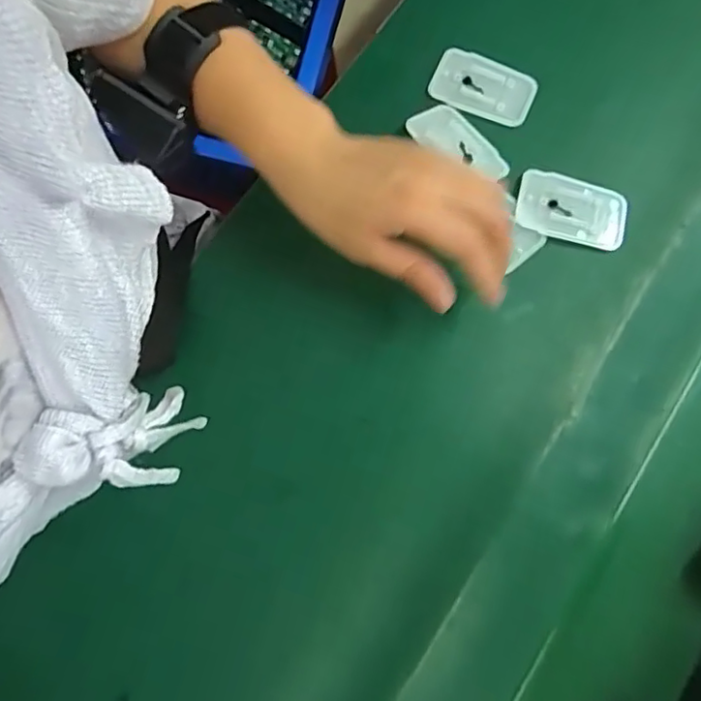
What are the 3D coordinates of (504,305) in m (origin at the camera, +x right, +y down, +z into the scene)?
(0.097, -0.030, 0.371)

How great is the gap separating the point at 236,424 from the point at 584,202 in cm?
26.6

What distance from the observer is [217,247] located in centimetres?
37.6

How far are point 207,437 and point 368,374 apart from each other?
0.359 feet

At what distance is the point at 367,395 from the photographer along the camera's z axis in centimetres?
37.8

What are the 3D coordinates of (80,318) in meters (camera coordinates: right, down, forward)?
(-0.096, -0.012, 0.204)

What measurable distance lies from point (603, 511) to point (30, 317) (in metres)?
0.321

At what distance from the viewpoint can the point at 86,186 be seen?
8.01 inches

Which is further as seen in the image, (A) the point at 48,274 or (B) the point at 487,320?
(B) the point at 487,320

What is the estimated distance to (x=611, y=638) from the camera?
0.352 metres

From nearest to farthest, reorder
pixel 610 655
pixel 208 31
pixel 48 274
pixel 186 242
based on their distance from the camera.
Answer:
pixel 48 274 → pixel 208 31 → pixel 610 655 → pixel 186 242

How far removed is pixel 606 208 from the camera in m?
0.380

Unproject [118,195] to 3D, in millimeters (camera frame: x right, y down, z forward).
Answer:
(-87, -59, 212)

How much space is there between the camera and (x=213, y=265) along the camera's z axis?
1.238ft

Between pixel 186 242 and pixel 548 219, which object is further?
pixel 186 242

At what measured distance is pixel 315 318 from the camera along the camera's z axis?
15.03 inches

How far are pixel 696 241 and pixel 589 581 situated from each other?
0.730 feet

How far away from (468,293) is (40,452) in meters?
0.255

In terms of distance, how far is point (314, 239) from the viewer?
374 millimetres

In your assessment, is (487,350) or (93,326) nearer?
(93,326)

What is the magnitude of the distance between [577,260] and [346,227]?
6.43 inches

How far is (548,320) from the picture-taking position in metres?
0.371

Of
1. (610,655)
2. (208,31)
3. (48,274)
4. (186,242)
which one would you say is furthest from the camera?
(186,242)
